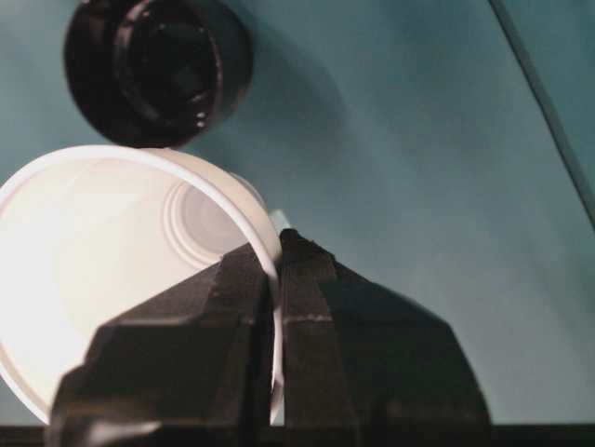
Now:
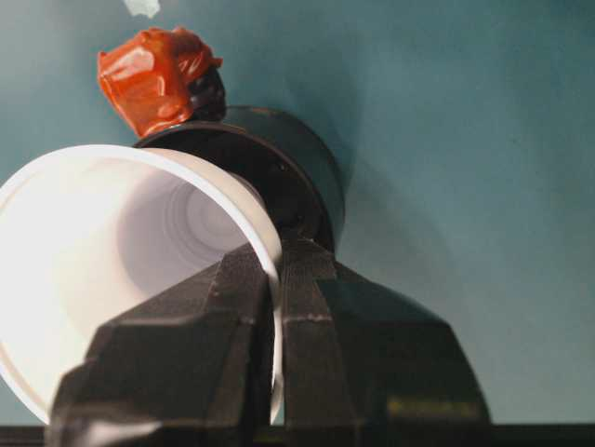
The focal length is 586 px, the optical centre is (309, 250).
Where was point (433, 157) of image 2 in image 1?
[318, 21]
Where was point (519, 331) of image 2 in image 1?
[402, 150]
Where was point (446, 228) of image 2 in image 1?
[336, 74]
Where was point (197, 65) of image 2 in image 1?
out of view
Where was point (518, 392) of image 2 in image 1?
[409, 201]
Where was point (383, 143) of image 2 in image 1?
[281, 15]
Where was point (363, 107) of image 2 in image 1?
out of view
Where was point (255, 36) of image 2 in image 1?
out of view
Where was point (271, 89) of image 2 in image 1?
out of view
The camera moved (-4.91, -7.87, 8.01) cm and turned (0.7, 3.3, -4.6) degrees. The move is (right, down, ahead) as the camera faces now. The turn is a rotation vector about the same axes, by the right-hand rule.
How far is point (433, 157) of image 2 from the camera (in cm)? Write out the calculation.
Same point in image 1: (318, 21)
Lens distortion: small
Corrected for the turn = (318, 21) rotated by (-0.7, -3.3, 4.6) degrees = (302, 29)
Parallax in x = 302 - 433 = -131 px
Pixels from centre = 302 - 309 = -7 px
Depth = (focal length × move right - pixels from centre × move ahead) / parallax = (586 × (-4.91) - (-7) × 8.01) / (-131) = (-2877.26 - (-56.07)) / (-131) = -2821.19 / (-131) = 21.5 cm
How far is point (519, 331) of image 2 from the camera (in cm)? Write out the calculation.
Same point in image 1: (402, 150)
Lens distortion: small
Corrected for the turn = (402, 150) rotated by (-0.7, -3.3, 4.6) degrees = (375, 164)
Parallax in y = 164 - 331 = -167 px
Pixels from centre = 164 - 250 = -86 px
Depth = (focal length × move down - pixels from centre × move ahead) / parallax = (586 × (-7.87) - (-86) × 8.01) / (-167) = (-4611.82 - (-688.86)) / (-167) = -3922.96 / (-167) = 23.5 cm
